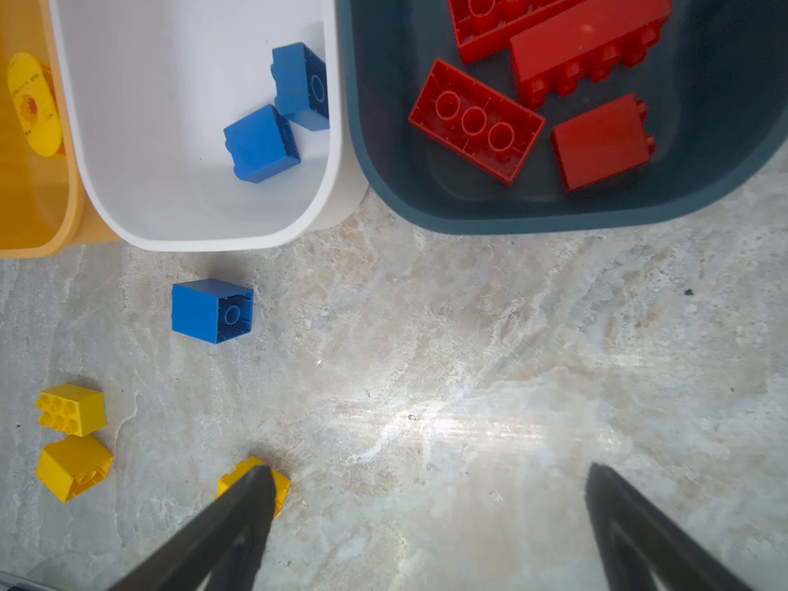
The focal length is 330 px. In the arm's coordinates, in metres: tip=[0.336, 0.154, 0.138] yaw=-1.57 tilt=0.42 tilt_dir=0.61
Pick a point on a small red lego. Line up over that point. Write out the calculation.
Small red lego: at (601, 142)
Going straight down, the gripper lands at: (475, 353)
Error right in the picture ≈ 0.063 m
Error up in the picture ≈ 0.112 m
Picture right, in the arm's axes = (cos(yaw), sin(yaw)) = (cos(-1.57), sin(-1.57)) = (0.001, -1.000)
Picture up, in the arm's axes = (-sin(yaw), cos(yaw)) = (1.000, 0.001)
Move = error right * picture right + error up * picture up = 0.063 * (0.001, -1.000) + 0.112 * (1.000, 0.001) = (0.112, -0.063) m
Target = tip + move = (0.336, 0.154) + (0.112, -0.063) = (0.448, 0.091) m
Distance to move = sqrt(0.112^2 + (-0.063)^2) = 0.129 m
Lined up to begin with (within 0.02 m)? 0.129 >= 0.02, so no
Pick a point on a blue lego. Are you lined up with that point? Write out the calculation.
Blue lego: at (211, 302)
Going straight down, the gripper lands at: (475, 353)
Error right in the picture ≈ -0.171 m
Error up in the picture ≈ 0.031 m
Picture right, in the arm's axes = (cos(yaw), sin(yaw)) = (cos(-1.57), sin(-1.57)) = (0.001, -1.000)
Picture up, in the arm's axes = (-sin(yaw), cos(yaw)) = (1.000, 0.001)
Move = error right * picture right + error up * picture up = -0.171 * (0.001, -1.000) + 0.031 * (1.000, 0.001) = (0.031, 0.171) m
Target = tip + move = (0.336, 0.154) + (0.031, 0.171) = (0.367, 0.325) m
Distance to move = sqrt(0.031^2 + 0.171^2) = 0.174 m
Lined up (within 0.02 m)? 0.174 >= 0.02, so no
